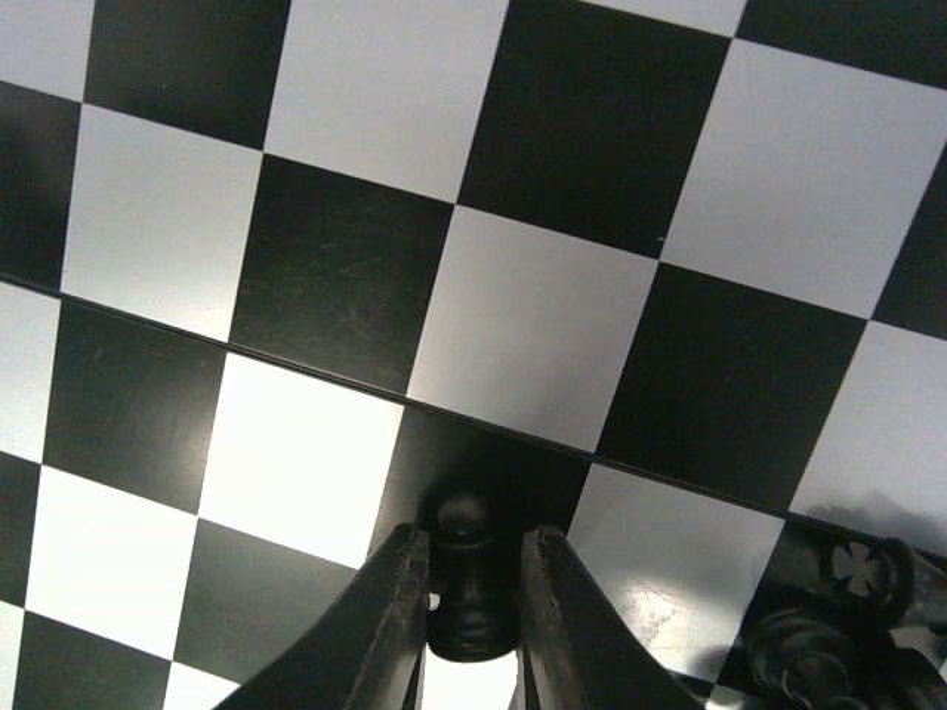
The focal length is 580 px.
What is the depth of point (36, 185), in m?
0.10
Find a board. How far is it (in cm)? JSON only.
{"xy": [533, 348], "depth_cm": 9.0}
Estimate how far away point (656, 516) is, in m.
0.09
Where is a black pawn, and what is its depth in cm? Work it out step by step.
Pixel: (471, 592)
Edges: (471, 662), (480, 496)
Apparent span = sqrt((480 - 471)^2 + (662 - 496)^2) = 166 px
Actual span: about 2.4 cm
Distance from the camera = focal length * actual span / apparent span = 580 * 2.4 / 166 = 8.4 cm
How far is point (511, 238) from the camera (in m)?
0.09
